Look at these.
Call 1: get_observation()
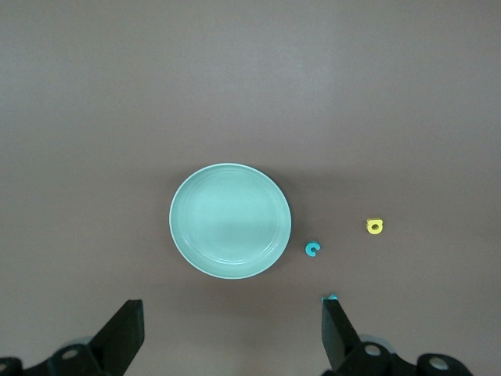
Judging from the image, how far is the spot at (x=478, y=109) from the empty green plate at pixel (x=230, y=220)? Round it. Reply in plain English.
My estimate is 17 in.

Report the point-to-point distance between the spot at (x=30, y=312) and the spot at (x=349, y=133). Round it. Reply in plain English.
About 27 in.

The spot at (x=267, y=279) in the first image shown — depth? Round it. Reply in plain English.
21 in from the camera.

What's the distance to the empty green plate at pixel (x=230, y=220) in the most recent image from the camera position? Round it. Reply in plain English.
About 20 in from the camera.

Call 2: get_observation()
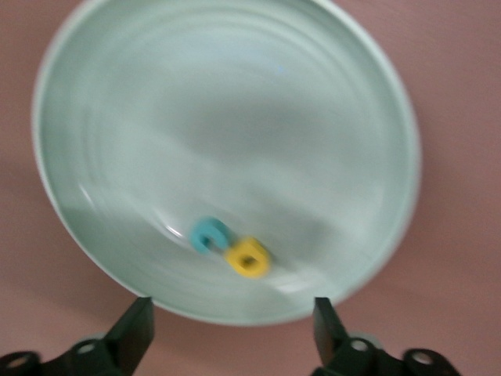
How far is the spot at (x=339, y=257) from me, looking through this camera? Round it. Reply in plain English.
Somewhere near 7 in.

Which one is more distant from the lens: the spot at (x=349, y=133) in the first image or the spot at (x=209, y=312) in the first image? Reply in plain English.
The spot at (x=209, y=312) in the first image, I'd say.

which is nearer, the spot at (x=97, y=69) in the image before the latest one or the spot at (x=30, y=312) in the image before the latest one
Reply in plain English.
The spot at (x=97, y=69) in the image before the latest one is closest.

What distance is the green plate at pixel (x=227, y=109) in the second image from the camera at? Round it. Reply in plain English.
The camera is 6 in from the green plate at pixel (x=227, y=109) in the second image.

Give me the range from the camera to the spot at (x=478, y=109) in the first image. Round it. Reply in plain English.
Estimated at 18 in.

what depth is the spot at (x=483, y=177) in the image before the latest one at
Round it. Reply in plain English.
Depth: 19 in.

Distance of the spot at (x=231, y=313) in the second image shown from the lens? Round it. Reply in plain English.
Depth: 8 in.

